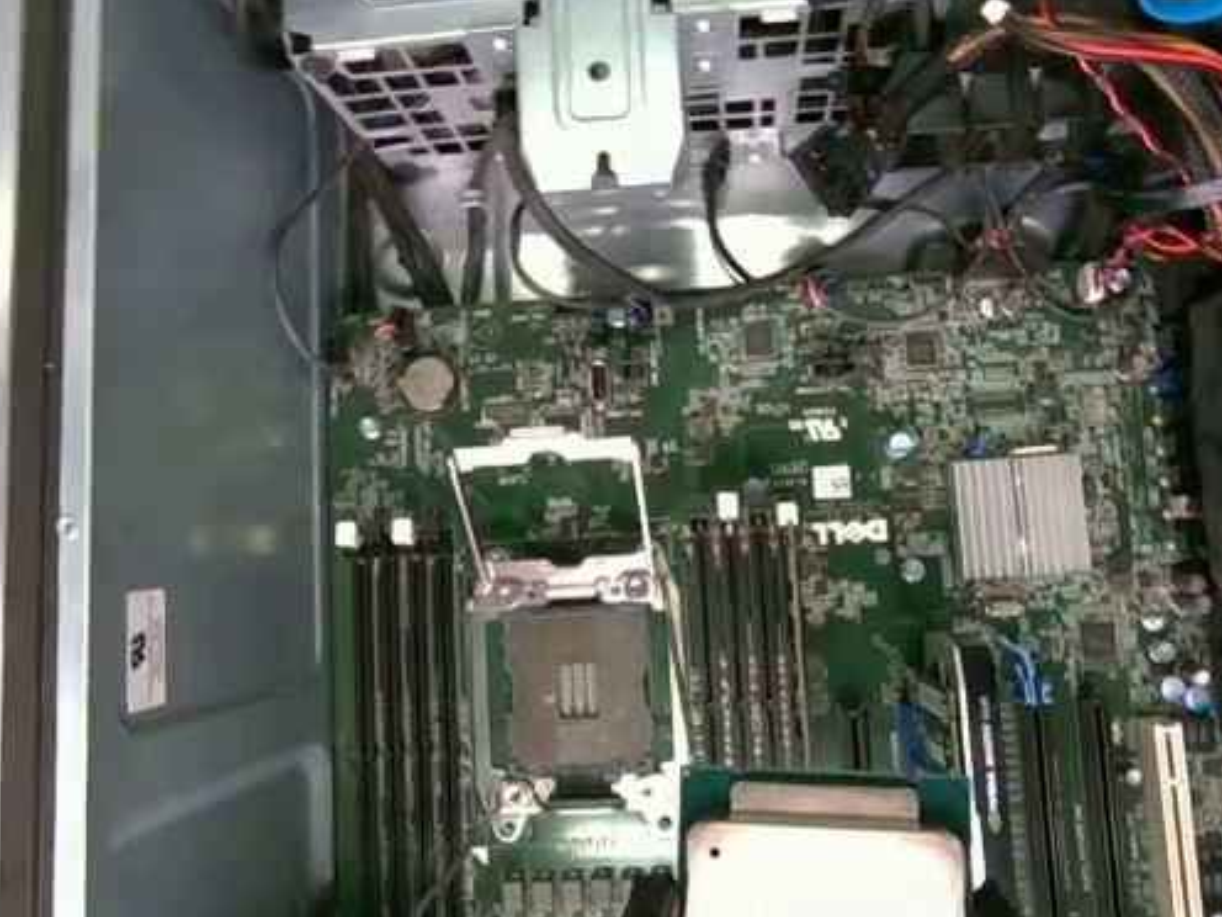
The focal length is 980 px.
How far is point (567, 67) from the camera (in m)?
0.277
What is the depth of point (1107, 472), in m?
0.347
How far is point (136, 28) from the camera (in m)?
0.240
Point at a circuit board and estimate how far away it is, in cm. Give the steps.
Location: (898, 499)
Edges: (336, 655), (1206, 642)
Size in pixels = sqrt((1206 - 336)^2 + (655 - 642)^2) = 870 px
Physical size ≈ 30.8 cm
Depth = focal length * physical size / size in pixels = 980 * 30.8 / 870 = 34.7 cm
